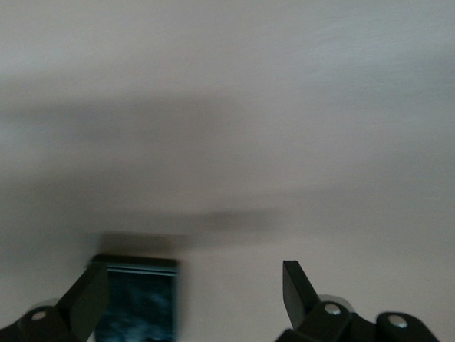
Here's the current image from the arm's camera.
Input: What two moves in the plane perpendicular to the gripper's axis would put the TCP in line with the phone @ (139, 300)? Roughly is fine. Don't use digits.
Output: Two inches left / two inches down.
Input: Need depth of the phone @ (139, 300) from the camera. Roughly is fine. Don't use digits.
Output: Nine inches.
